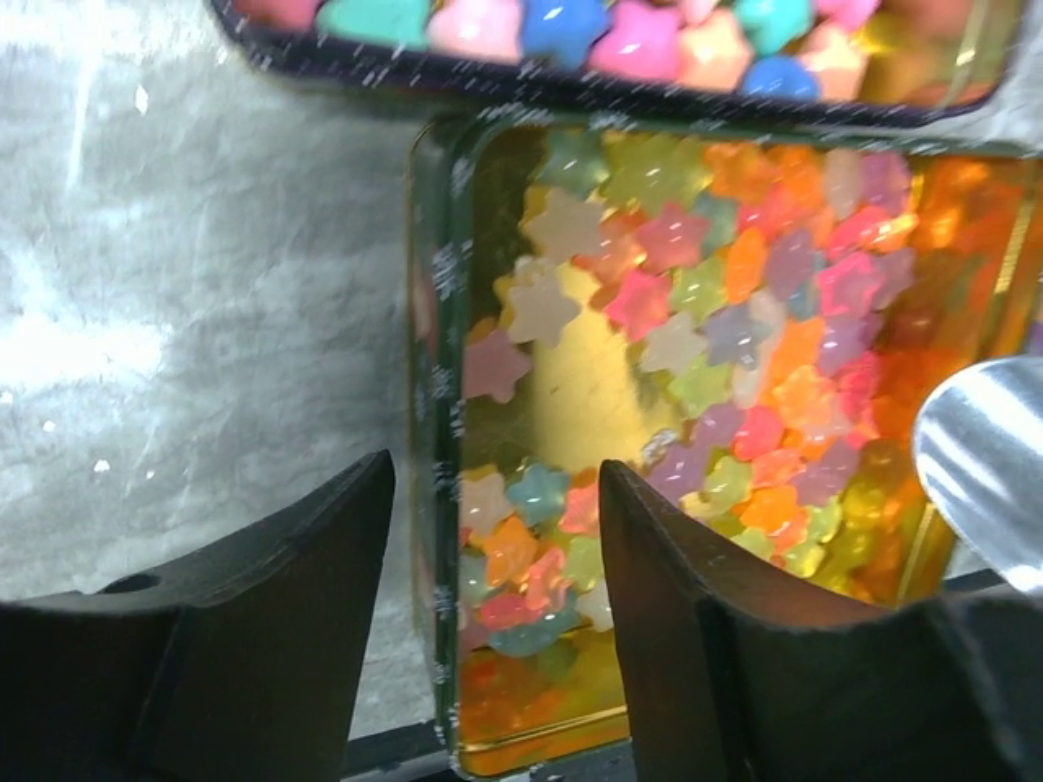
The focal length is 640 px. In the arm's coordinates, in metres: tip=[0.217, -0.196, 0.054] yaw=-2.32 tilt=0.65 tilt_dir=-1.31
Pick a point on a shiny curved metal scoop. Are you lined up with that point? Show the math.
Shiny curved metal scoop: at (980, 424)
Where the gripper would land, going straight down: (448, 413)
Gap right in the image ≈ 0.124 m
Gap up in the image ≈ 0.005 m
Image right, in the arm's axes = (cos(yaw), sin(yaw)) = (cos(-2.32), sin(-2.32)) = (-0.681, -0.732)
Image up, in the arm's axes = (-sin(yaw), cos(yaw)) = (0.732, -0.681)
Move = gap right × image right + gap up × image up = 0.124 × (-0.681, -0.732) + 0.005 × (0.732, -0.681) = (-0.081, -0.094) m
Goal = tip + move = (0.217, -0.196) + (-0.081, -0.094) = (0.136, -0.290) m
Distance to move = √((-0.081)² + (-0.094)²) = 0.124 m
Lined up (within 0.02 m)? 0.124 ≥ 0.02, so no
